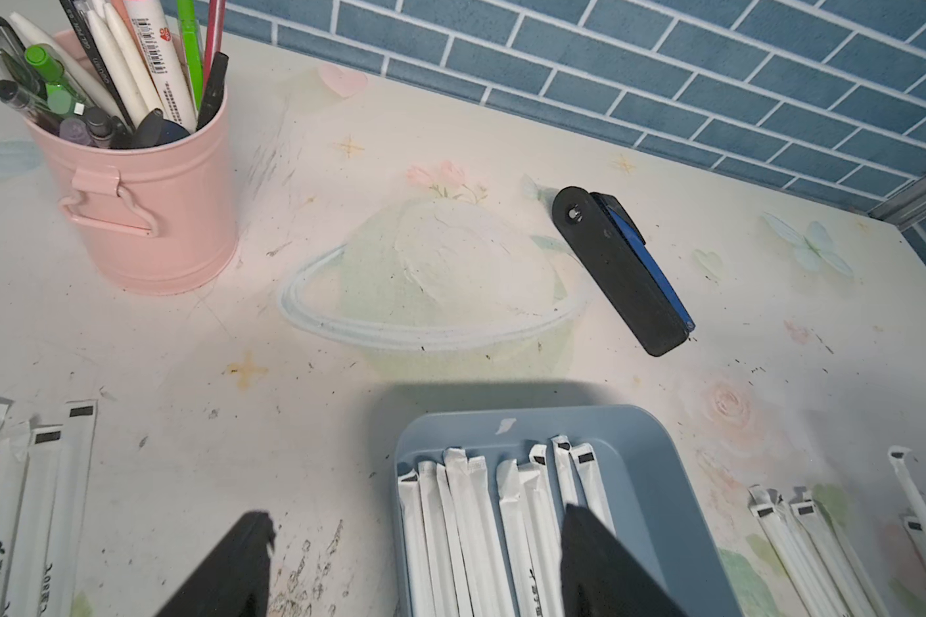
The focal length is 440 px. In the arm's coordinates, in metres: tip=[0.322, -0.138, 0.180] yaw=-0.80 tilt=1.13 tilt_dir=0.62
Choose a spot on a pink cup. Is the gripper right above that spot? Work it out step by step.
Pink cup: at (149, 201)
Spot straight below the gripper: (312, 572)
Error right in the picture: about -0.112 m
Error up in the picture: about 0.141 m
Picture right, in the arm's axes = (cos(yaw), sin(yaw)) = (cos(-0.80), sin(-0.80)) = (0.697, -0.717)
Picture up, in the arm's axes = (-sin(yaw), cos(yaw)) = (0.717, 0.697)
Move = error right * picture right + error up * picture up = -0.112 * (0.697, -0.717) + 0.141 * (0.717, 0.697) = (0.023, 0.179) m
Goal = tip + move = (0.322, -0.138) + (0.023, 0.179) = (0.345, 0.041) m
Distance to move = sqrt(0.023^2 + 0.179^2) = 0.180 m
Lined up (within 0.02 m)? 0.180 >= 0.02, so no
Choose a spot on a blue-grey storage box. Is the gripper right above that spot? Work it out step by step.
Blue-grey storage box: at (662, 529)
Spot straight below the gripper: (312, 572)
Error right in the picture: about 0.214 m
Error up in the picture: about 0.024 m
Picture right, in the arm's axes = (cos(yaw), sin(yaw)) = (cos(-0.80), sin(-0.80)) = (0.697, -0.717)
Picture up, in the arm's axes = (-sin(yaw), cos(yaw)) = (0.717, 0.697)
Move = error right * picture right + error up * picture up = 0.214 * (0.697, -0.717) + 0.024 * (0.717, 0.697) = (0.166, -0.137) m
Goal = tip + move = (0.322, -0.138) + (0.166, -0.137) = (0.488, -0.275) m
Distance to move = sqrt(0.166^2 + (-0.137)^2) = 0.215 m
Lined up (within 0.02 m)? 0.215 >= 0.02, so no
